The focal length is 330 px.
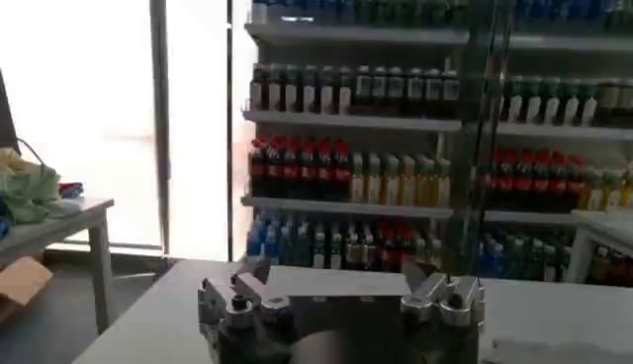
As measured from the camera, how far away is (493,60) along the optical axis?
1.156m

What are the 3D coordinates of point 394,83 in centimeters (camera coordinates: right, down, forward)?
(31.2, -41.7, 132.6)

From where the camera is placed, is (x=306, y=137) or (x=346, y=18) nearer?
(x=346, y=18)

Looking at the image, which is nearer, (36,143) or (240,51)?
(240,51)

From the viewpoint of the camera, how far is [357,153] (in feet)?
4.758

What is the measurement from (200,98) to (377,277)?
1.732 meters

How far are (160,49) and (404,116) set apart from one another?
1469mm

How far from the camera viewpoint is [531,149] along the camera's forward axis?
1546 mm

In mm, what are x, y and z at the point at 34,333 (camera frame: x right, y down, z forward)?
(-1376, 717, 1577)

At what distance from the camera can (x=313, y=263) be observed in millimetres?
1437

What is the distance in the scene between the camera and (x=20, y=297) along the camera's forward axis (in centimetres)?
167.6

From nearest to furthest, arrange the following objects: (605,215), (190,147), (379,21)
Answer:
(605,215) → (379,21) → (190,147)

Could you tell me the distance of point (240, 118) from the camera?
6.367ft

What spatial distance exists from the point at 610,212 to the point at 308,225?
1.109m

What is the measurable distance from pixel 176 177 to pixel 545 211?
1.993 m

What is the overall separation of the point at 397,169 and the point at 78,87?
1993 millimetres

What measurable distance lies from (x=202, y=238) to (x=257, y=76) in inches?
49.01

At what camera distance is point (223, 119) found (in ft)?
6.509

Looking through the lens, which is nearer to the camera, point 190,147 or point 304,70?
point 304,70

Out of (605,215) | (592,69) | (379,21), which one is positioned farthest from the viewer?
(592,69)

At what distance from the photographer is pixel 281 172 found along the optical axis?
1369mm

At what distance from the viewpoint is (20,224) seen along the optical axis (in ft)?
2.589

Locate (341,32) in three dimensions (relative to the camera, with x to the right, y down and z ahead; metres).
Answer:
(0.095, -0.607, 1.284)
